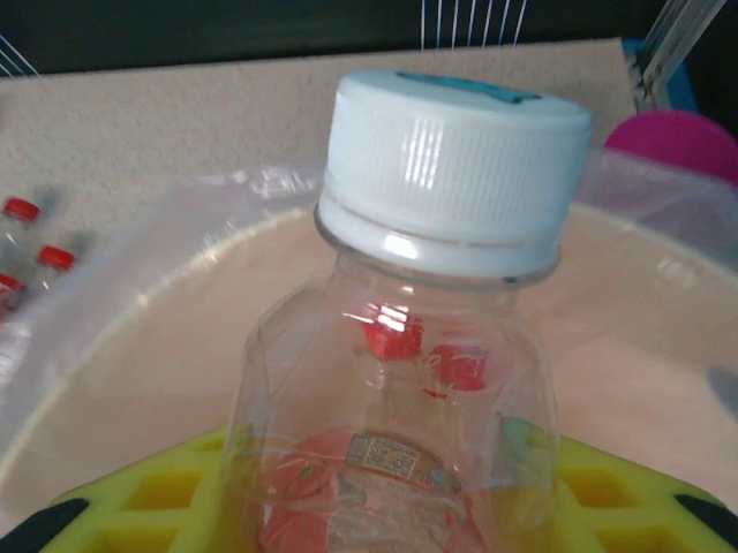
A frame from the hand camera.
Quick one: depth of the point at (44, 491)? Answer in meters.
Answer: 0.134 m.
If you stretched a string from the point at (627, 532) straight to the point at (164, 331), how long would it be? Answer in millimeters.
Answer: 135 mm.
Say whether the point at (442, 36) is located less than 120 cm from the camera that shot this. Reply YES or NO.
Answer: YES.
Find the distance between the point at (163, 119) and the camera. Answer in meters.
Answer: 0.539 m.
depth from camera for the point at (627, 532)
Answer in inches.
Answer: 2.2 in.
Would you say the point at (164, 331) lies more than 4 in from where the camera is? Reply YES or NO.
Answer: YES.
